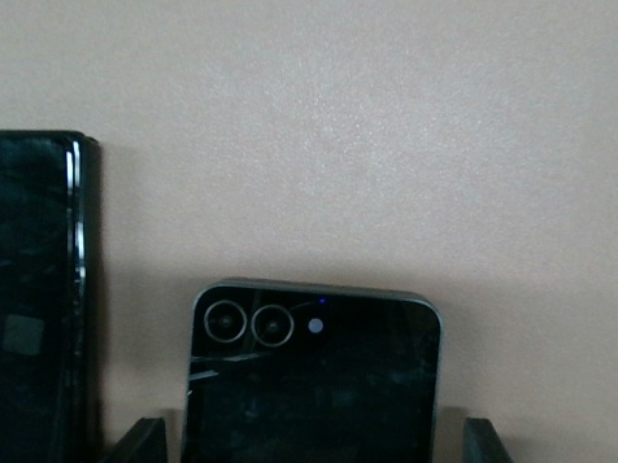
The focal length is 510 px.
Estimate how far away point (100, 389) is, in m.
0.16
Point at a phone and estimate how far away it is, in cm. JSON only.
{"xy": [309, 423], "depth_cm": 13.8}
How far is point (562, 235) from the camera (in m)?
0.16
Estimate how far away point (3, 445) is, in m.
0.14
